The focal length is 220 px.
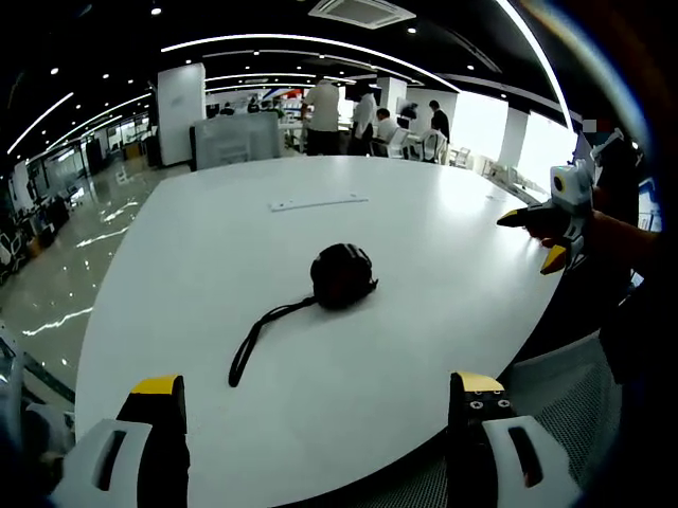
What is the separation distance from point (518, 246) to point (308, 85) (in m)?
7.645

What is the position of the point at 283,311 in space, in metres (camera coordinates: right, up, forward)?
(-0.061, -0.063, 0.315)

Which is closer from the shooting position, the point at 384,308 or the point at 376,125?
the point at 384,308

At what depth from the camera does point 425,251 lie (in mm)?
470

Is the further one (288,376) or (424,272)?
(424,272)

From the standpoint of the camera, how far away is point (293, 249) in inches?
17.23

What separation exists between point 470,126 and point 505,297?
602.4 centimetres

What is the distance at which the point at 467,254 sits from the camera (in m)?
0.482

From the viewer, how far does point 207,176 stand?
2.636 ft

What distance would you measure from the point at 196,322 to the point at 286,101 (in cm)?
708.5

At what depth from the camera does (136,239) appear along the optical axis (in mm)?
434

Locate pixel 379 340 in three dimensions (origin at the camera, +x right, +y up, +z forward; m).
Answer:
(0.074, -0.099, 0.293)

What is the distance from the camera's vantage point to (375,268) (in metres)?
0.410

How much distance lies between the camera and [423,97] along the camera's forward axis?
4.872 metres

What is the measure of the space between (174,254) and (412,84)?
787.7 centimetres

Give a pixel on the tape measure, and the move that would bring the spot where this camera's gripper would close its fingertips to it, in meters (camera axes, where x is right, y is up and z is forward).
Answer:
(341,275), offset (0.017, 0.048, 0.188)

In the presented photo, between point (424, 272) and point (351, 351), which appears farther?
point (424, 272)

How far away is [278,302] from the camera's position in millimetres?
334
